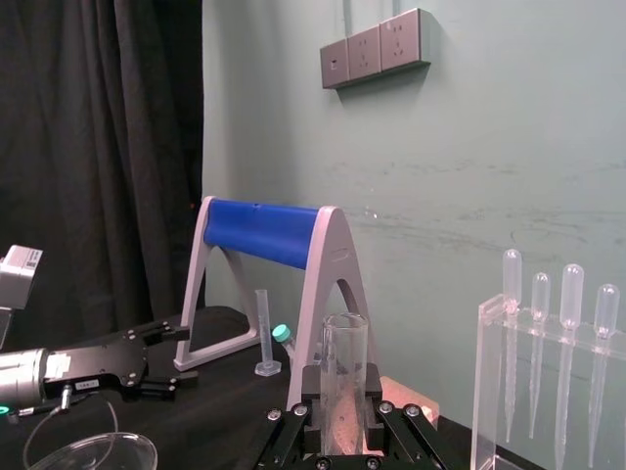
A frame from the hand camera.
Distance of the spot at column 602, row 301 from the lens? About 29.2 centimetres.
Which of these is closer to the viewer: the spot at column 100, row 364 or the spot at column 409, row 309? The spot at column 100, row 364.
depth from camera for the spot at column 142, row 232 About 93.4 centimetres.
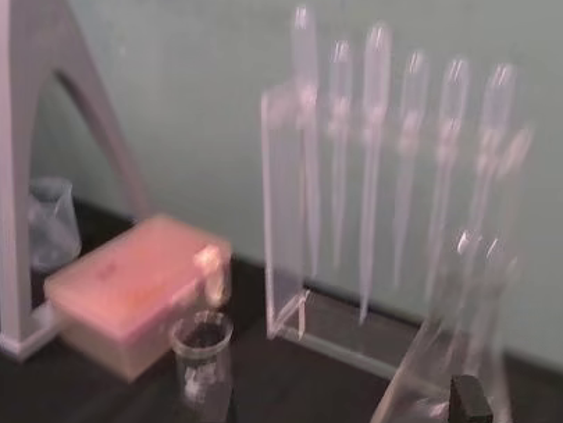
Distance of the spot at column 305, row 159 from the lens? About 37.8 centimetres.
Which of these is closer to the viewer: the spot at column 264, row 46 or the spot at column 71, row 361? The spot at column 71, row 361.
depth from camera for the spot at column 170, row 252 About 43.1 centimetres.
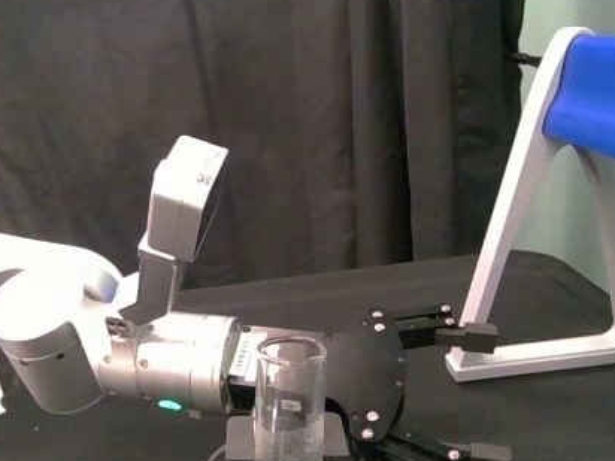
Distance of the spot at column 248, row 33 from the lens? About 108.9 centimetres.
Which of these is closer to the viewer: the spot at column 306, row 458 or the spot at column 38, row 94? The spot at column 306, row 458.
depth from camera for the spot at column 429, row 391 About 49.9 centimetres.
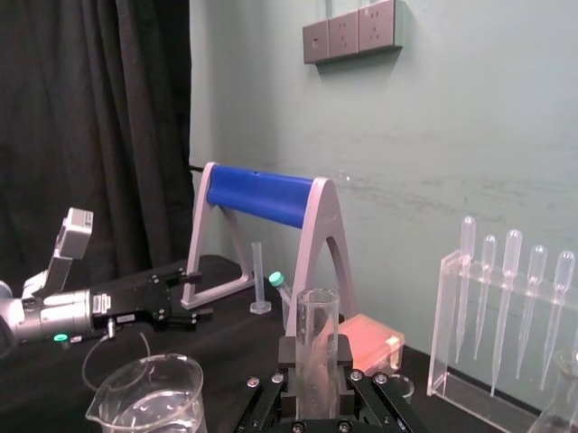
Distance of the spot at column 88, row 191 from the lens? About 109.4 centimetres.
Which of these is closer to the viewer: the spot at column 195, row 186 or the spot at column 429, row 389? The spot at column 429, row 389.
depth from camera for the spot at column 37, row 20 About 99.7 centimetres.
